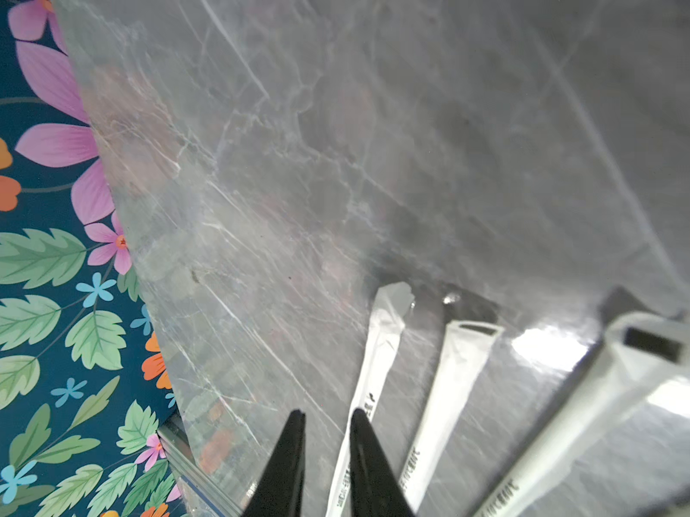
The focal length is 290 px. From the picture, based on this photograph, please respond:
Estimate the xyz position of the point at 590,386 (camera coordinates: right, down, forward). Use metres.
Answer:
(0.069, 0.034, 0.085)

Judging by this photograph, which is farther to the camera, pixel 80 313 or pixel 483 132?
pixel 80 313

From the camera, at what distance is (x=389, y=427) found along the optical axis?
13.6cm

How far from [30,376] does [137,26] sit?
11.91 inches

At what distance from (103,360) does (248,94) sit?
1.098ft

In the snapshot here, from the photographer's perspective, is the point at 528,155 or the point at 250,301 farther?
the point at 250,301

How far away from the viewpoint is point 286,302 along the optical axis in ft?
0.455

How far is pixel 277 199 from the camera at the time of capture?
0.381 feet

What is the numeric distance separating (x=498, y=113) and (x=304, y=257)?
0.080 meters

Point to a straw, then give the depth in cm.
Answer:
[379,358], 12.1 cm

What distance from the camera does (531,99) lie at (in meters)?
0.068

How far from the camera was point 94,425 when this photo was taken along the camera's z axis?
308 mm

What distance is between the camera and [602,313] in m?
0.077

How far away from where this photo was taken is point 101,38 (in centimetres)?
13.1

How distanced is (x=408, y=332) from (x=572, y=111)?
76mm

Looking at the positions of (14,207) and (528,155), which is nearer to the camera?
(528,155)

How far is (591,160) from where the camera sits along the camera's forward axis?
6.7 cm

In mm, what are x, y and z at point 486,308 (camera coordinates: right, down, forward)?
(43, 14, 91)
